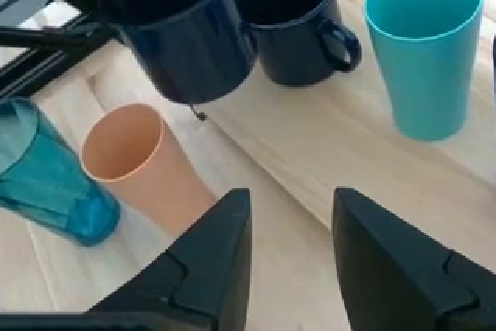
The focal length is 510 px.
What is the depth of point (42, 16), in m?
0.808
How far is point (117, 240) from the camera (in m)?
0.516
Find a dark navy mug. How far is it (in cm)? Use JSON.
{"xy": [178, 19], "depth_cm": 32.3}
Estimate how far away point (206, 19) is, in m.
0.330
